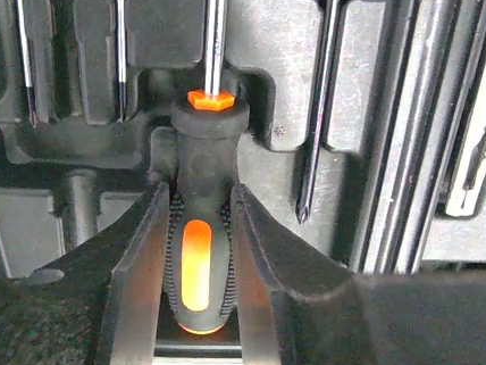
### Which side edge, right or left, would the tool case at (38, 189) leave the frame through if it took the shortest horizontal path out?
left

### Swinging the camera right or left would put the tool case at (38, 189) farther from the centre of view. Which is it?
right

